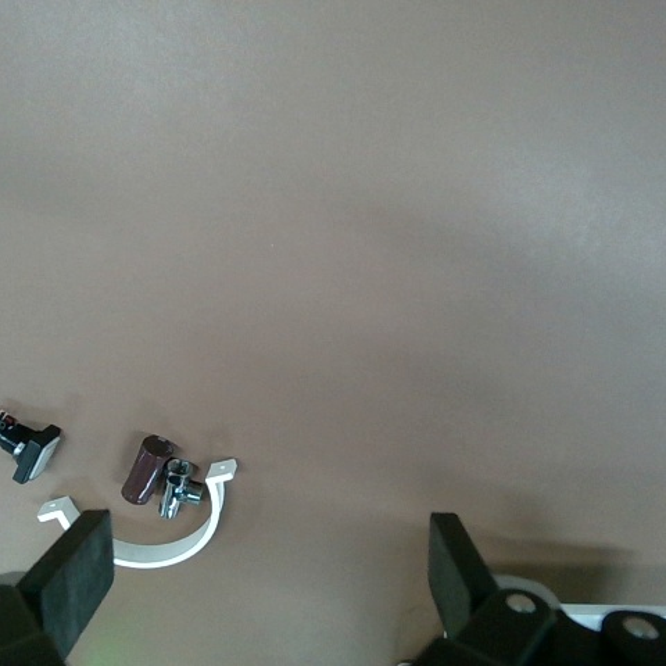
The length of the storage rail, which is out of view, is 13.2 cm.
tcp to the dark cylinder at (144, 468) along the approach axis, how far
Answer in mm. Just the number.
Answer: 319
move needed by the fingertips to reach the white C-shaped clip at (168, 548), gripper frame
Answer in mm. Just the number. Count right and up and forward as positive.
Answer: (-128, -184, 366)
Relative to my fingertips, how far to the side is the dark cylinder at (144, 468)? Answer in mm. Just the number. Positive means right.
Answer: -135
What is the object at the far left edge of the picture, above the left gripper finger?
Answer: A black and silver object
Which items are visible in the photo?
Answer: The photo shows a white curved piece, a dark reddish-brown cylinder, a shiny metal fitting, a black and silver object, a partly hidden white item and black gripper fingers on a plain surface.
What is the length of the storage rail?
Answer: The storage rail is 13.2 cm long.
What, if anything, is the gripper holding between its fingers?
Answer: The gripper is holding nothing between its open fingers.
